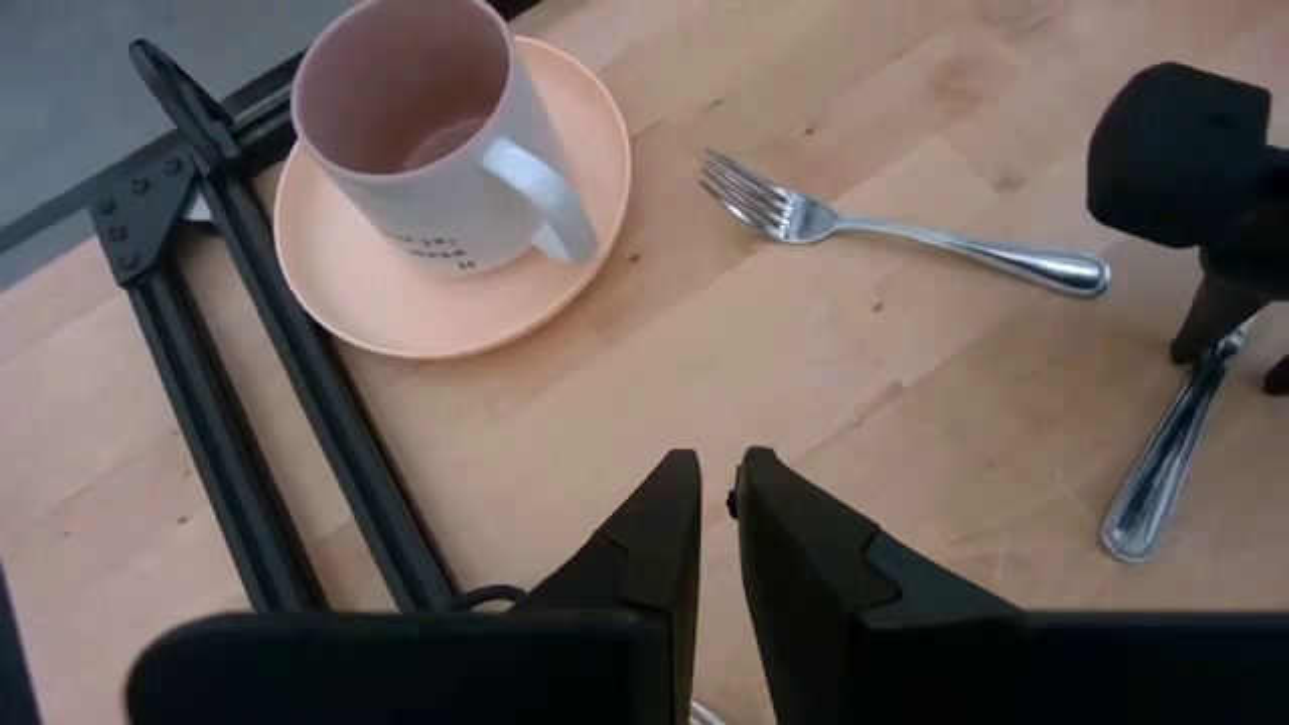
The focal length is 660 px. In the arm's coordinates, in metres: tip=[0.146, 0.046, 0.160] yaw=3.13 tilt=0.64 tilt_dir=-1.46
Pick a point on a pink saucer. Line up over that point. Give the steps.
Pink saucer: at (359, 293)
Spot straight below the gripper: (711, 532)
Error right in the image ~ -0.172 m
Error up in the image ~ 0.116 m
Image right, in the arm's axes = (cos(yaw), sin(yaw)) = (cos(3.13), sin(3.13)) = (-1.000, 0.012)
Image up, in the arm's axes = (-sin(yaw), cos(yaw)) = (-0.012, -1.000)
Move = error right * image right + error up * image up = -0.172 * (-1.000, 0.012) + 0.116 * (-0.012, -1.000) = (0.171, -0.118) m
New position = tip + move = (0.146, 0.046) + (0.171, -0.118) = (0.317, -0.072) m
Length of the move = sqrt(0.171**2 + (-0.118)**2) = 0.208 m
Lined up already (within 0.02 m)? 0.208 >= 0.02, so no
